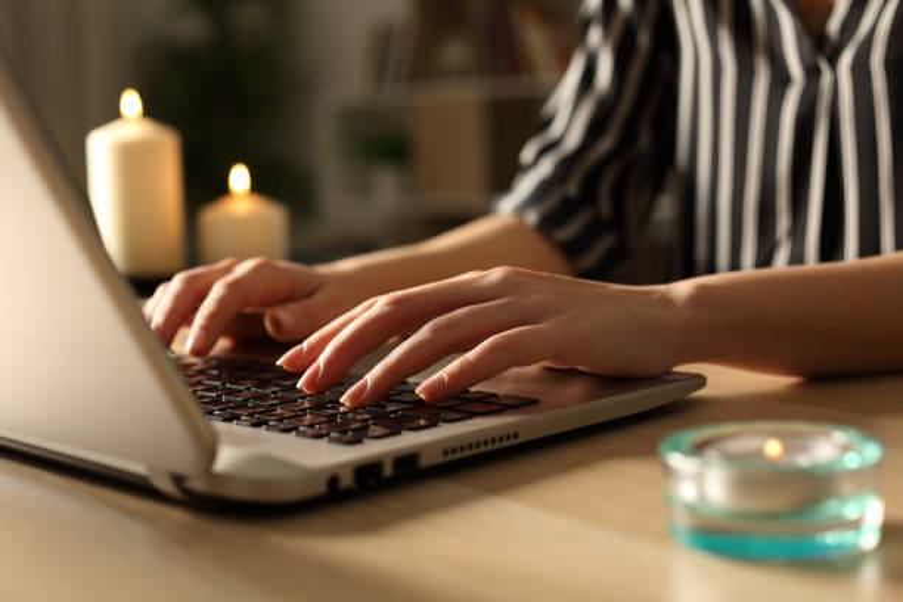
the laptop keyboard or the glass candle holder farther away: laptop keyboard
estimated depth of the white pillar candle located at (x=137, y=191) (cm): 122
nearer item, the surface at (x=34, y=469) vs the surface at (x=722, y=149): surface at (x=34, y=469)
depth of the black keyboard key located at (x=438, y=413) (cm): 65
